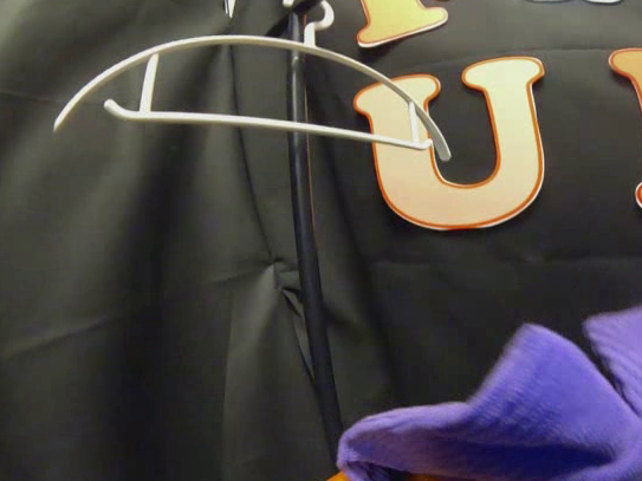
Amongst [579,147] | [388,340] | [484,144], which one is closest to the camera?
[579,147]

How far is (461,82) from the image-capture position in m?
0.581

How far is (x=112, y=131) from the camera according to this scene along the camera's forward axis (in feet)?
1.787

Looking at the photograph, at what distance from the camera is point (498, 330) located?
578 millimetres

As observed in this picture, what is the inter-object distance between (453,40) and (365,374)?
775 millimetres

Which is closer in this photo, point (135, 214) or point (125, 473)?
point (125, 473)

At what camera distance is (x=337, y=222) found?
76.7 cm

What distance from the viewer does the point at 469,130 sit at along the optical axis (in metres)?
0.586

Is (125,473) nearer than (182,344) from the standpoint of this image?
Yes

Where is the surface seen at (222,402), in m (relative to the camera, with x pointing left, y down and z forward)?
(0.176, 0.299, 0.568)

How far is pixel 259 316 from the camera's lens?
2.238ft

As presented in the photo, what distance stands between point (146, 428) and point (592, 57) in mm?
964

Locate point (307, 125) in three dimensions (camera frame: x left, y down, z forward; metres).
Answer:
(0.013, -0.106, 0.297)

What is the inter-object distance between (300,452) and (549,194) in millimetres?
691

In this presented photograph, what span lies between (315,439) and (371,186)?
577mm

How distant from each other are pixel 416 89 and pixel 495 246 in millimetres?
349

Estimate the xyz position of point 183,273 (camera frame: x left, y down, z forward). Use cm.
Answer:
(22.9, 5.6, 59.9)

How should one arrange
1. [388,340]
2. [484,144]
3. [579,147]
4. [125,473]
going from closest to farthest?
[125,473] → [579,147] → [484,144] → [388,340]

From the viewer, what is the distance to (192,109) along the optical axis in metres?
0.714

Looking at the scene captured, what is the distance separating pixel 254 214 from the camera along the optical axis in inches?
30.36

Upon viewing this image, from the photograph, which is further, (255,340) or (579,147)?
(255,340)

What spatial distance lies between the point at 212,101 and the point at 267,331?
56.6 cm

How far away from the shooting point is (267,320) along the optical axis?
26.97 inches
